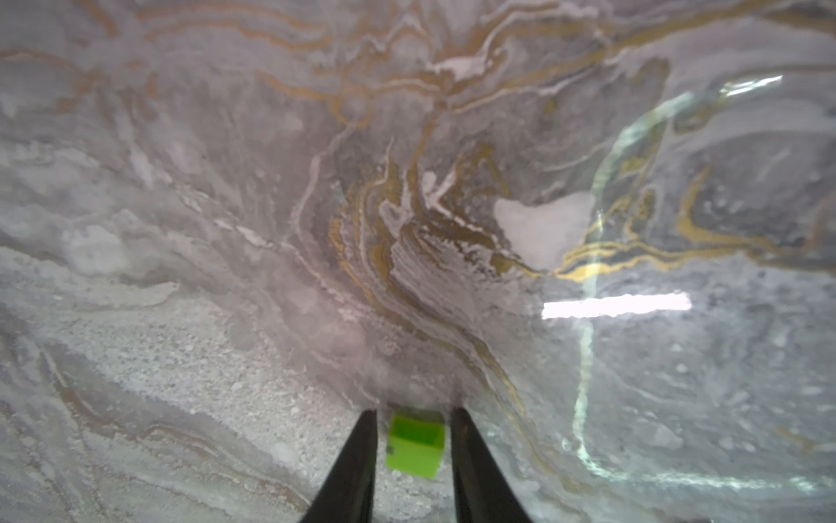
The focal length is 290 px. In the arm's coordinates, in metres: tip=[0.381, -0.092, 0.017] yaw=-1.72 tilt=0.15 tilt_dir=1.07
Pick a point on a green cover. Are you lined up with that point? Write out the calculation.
Green cover: at (416, 446)
Going straight down, the gripper lands at: (414, 422)
Error right in the picture ≈ 0.001 m
Error up in the picture ≈ -0.006 m
Picture right, in the arm's axes = (cos(yaw), sin(yaw)) = (cos(-1.72), sin(-1.72)) = (-0.149, -0.989)
Picture up, in the arm's axes = (-sin(yaw), cos(yaw)) = (0.989, -0.149)
Move = error right × picture right + error up × picture up = 0.001 × (-0.149, -0.989) + (-0.006) × (0.989, -0.149) = (-0.006, 0.000) m
Target = tip + move = (0.381, -0.092) + (-0.006, 0.000) = (0.375, -0.092) m
Distance to move = √((-0.006)² + 0.000²) = 0.006 m
Lined up (within 0.02 m)? 0.006 < 0.02, so yes
